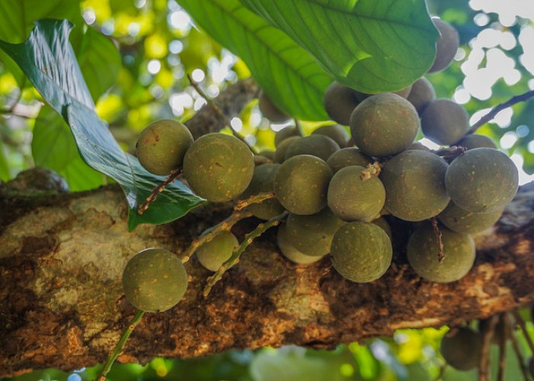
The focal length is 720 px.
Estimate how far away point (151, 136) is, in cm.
32.1
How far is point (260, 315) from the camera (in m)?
0.361
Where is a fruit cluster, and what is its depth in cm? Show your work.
Position in the image: (353, 178)
Endpoints: (139, 160), (515, 181)
Size in the image = sqrt((515 - 139)^2 + (181 - 160)^2) = 377 px
True size ≈ 17.2 cm
Depth = focal length * true size / size in the image = 720 * 17.2 / 377 = 32.8 cm
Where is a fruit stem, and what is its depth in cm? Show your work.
Position in the image: (241, 250)
Endpoints: (203, 292), (285, 211)
Size in the image = sqrt((285 - 203)^2 + (292 - 211)^2) = 115 px
True size ≈ 5.2 cm
Depth = focal length * true size / size in the image = 720 * 5.2 / 115 = 32.6 cm
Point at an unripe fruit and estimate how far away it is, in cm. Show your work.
Position in the image: (482, 180)
Endpoints: (445, 183), (518, 177)
Size in the image = sqrt((518 - 445)^2 + (183 - 177)^2) = 73 px
True size ≈ 3.1 cm
Depth = focal length * true size / size in the image = 720 * 3.1 / 73 = 30.6 cm
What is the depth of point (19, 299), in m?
0.337
